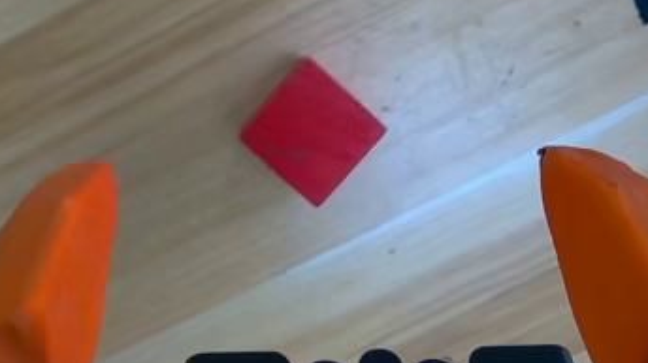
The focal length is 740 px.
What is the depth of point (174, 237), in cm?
31.5
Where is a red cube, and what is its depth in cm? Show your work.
Position in the image: (313, 132)
Opposite edges: (275, 172), (348, 93)
Span in the image = sqrt((348 - 275)**2 + (172 - 93)**2) = 108 px
Real span ~ 3.9 cm
Distance from the camera = focal length * real span / span in the image = 740 * 3.9 / 108 = 26.7 cm
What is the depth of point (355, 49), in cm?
30.8
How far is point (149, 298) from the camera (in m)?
0.32
